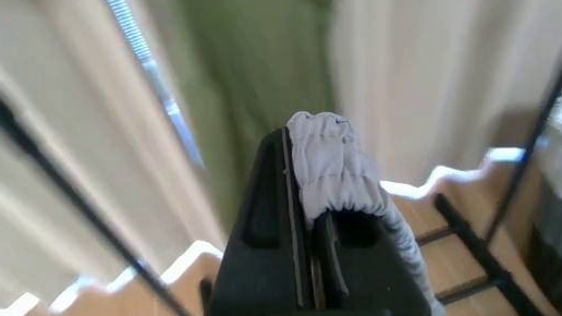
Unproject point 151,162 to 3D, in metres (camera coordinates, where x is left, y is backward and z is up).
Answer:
(0.298, -0.809, -0.011)

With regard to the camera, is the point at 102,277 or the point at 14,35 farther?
the point at 102,277

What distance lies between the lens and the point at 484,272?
3.058 ft

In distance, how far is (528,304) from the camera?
2.775ft

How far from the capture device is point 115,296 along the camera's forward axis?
1.022 meters

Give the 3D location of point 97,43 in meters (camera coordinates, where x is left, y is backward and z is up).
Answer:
(0.303, -0.571, 0.190)

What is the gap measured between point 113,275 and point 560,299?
1158 millimetres

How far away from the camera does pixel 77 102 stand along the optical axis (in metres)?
0.635

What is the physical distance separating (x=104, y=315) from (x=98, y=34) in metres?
0.805

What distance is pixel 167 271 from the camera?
1.025 m

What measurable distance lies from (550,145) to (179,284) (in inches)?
37.79

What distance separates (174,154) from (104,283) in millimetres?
561

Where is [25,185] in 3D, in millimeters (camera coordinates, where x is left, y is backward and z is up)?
(541, -727, -59)

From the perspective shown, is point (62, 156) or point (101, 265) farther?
point (101, 265)

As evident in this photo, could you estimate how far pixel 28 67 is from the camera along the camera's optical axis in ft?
1.808

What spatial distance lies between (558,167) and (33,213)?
1099 mm

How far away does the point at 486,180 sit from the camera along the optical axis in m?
1.098

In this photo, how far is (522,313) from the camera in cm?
84.6

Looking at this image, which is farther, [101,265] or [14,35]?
[101,265]

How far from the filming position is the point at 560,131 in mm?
648

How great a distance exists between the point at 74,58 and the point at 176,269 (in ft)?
2.219
